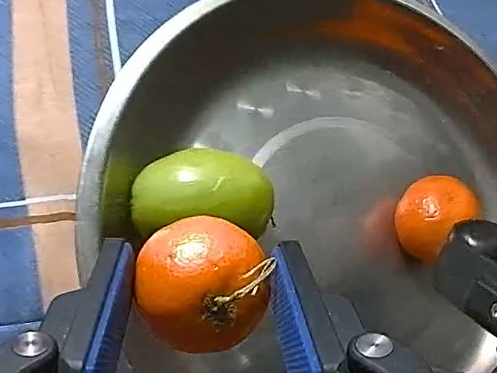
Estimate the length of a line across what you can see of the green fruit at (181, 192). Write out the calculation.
True span: about 5.0 cm
Edges: (131, 192), (273, 193)
Apparent span = sqrt((273 - 131)^2 + (193 - 192)^2) = 142 px
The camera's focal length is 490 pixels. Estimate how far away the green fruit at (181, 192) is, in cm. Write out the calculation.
Depth = focal length * true span / apparent span = 490 * 5.0 / 142 = 17.3 cm
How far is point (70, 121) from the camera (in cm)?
19.9
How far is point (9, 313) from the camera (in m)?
0.164
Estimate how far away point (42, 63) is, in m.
0.205
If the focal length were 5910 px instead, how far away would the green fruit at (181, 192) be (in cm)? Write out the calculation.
Depth = focal length * true span / apparent span = 5910 * 5.0 / 142 = 208.1 cm
